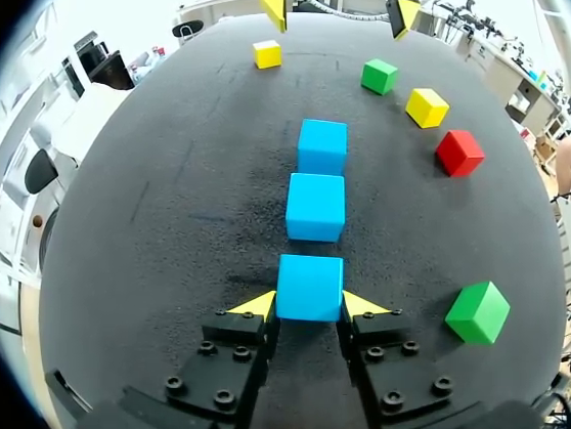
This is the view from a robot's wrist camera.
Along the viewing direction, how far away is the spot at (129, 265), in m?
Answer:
Somewhere near 0.135 m.
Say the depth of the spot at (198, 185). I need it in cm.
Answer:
About 16.0 cm from the camera.
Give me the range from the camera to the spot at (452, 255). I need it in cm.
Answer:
Its depth is about 12.1 cm.
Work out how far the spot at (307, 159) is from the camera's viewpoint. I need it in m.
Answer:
Maybe 0.137 m.
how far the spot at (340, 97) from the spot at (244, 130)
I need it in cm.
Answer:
The distance is about 10.6 cm.
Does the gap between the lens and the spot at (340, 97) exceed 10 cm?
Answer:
yes
